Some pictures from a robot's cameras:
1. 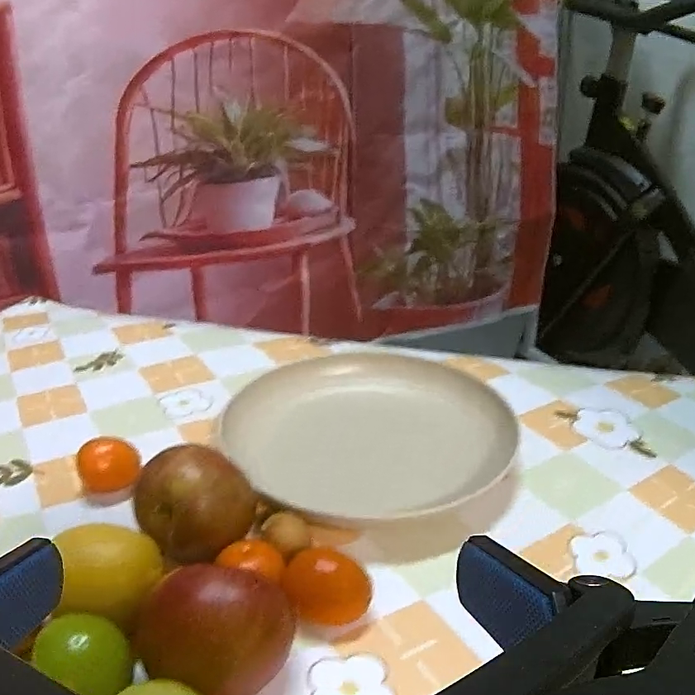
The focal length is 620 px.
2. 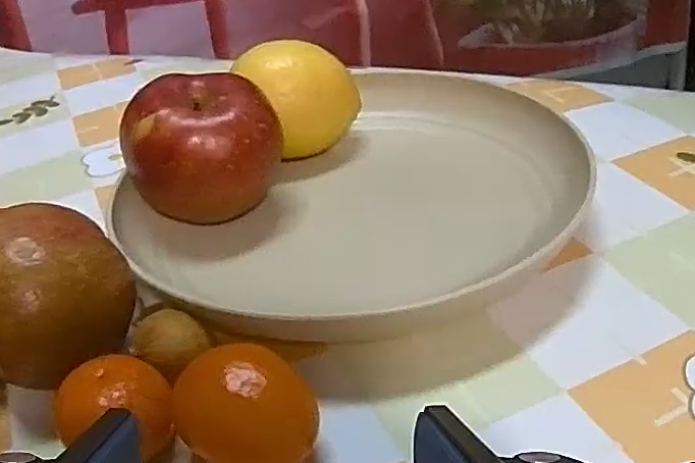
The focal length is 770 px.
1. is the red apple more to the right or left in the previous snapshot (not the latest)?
left
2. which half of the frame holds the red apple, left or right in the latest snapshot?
left
